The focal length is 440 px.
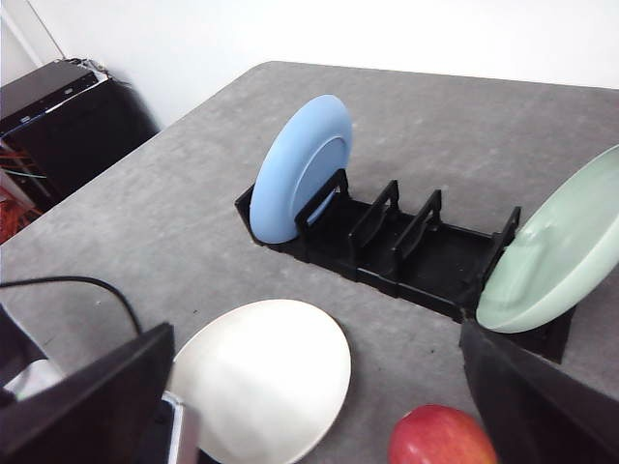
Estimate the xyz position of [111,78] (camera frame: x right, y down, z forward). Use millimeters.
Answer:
(-745, -550, 1590)

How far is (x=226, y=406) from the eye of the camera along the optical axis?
0.45 metres

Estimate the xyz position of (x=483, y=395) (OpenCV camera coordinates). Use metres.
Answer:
(0.041, 0.041, 0.110)

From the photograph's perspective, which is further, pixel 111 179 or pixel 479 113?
pixel 111 179

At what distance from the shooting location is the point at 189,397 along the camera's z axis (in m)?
0.46

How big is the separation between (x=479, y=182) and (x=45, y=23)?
1840mm

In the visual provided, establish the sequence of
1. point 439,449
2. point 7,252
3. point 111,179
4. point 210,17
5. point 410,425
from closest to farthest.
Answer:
1. point 439,449
2. point 410,425
3. point 7,252
4. point 111,179
5. point 210,17

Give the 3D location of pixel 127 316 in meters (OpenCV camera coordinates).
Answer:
(-0.254, 0.114, 0.585)

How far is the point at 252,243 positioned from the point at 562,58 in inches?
21.83

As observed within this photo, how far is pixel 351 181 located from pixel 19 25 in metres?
1.87

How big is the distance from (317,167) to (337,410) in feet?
0.86

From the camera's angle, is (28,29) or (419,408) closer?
(419,408)

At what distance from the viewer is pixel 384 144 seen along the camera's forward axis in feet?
2.35

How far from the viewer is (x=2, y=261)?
2.467 ft

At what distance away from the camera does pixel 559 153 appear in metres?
0.60

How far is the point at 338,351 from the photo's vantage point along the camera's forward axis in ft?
1.48

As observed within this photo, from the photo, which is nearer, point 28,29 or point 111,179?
point 111,179

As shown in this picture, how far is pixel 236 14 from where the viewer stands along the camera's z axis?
1.04m

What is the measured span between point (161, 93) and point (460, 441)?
4.959 ft

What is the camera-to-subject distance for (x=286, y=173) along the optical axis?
0.46m

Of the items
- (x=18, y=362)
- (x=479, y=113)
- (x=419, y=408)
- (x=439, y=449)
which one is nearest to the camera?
(x=439, y=449)

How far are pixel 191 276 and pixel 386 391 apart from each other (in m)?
0.32

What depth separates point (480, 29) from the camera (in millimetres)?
728
